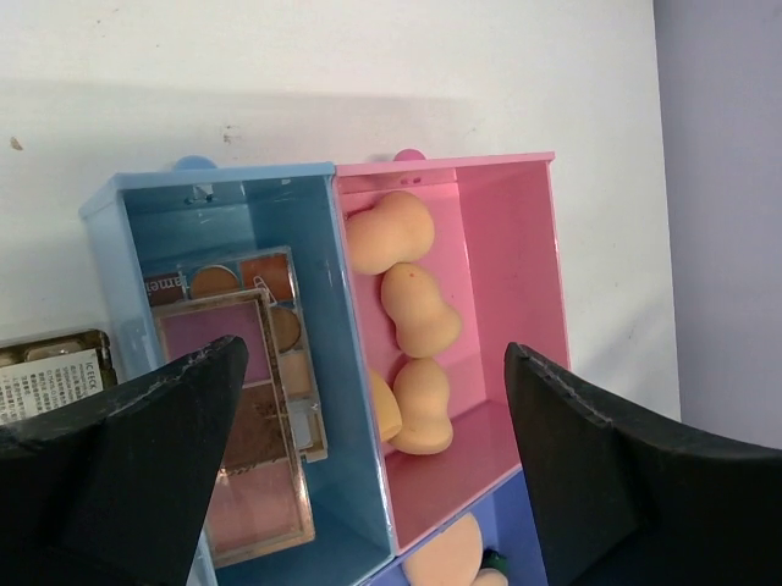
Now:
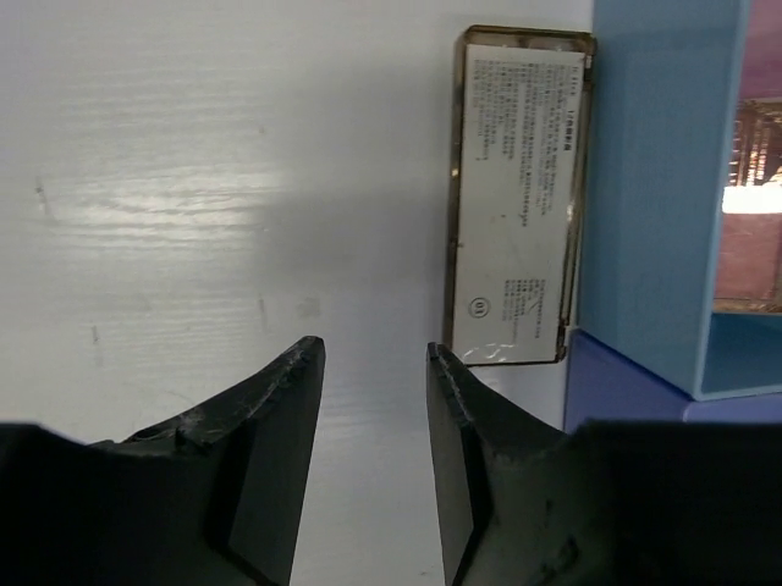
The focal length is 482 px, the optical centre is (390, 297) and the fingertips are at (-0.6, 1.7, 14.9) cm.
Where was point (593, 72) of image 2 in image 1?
[111, 360]
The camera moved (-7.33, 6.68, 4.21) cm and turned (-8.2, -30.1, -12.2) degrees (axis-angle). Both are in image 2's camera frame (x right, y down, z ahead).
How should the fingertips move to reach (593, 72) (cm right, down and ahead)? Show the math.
Same point in image 1: (111, 360)
Lens distortion: small
Without the rotation = (111, 360) rotated by (8.2, 30.1, 12.2) degrees = (390, 259)
Parallax in x = 390 - 593 = -203 px
Pixels from centre = 390 - 390 = 0 px
Depth = (focal length * move right - pixels from centre * move ahead) / parallax = (482 * (-7.33) - 0 * 4.21) / (-203) = (-3533.06 - 0) / (-203) = -3533.06 / (-203) = 17.4 cm
Right of the camera = (x - centre x) * depth / focal length = (593 - 390) * 17.4 / 482 = 7.3 cm
Down from the camera = (y - centre y) * depth / focal length = (72 - 297) * 17.4 / 482 = -8.1 cm
Offset = (right, down, depth) - fingertips = (7.3, -8.1, 17.4) - (-0.6, 1.7, 14.9) = (7.9, -9.8, 2.5) cm
Is that point where the fingertips would close? no
